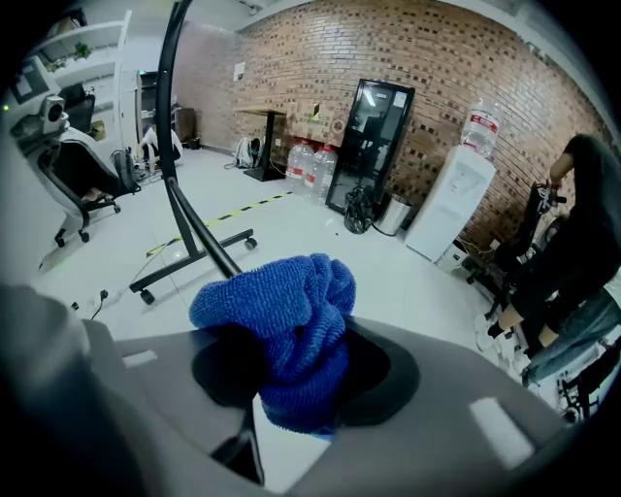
which farther the spot at pixel (404, 149) or the spot at pixel (272, 129) = spot at pixel (272, 129)
farther target (the spot at pixel (201, 132), the spot at pixel (362, 249)) = spot at pixel (201, 132)
closer to viewer the spot at pixel (422, 179) vs the spot at pixel (428, 271) = spot at pixel (428, 271)
depth at the spot at pixel (405, 142) (m) = 0.902
point-to-point distance the spot at pixel (272, 129)–the spot at pixel (405, 142) (m) = 1.220
line length the spot at pixel (404, 149) to the spot at pixel (362, 249) (m) = 0.925
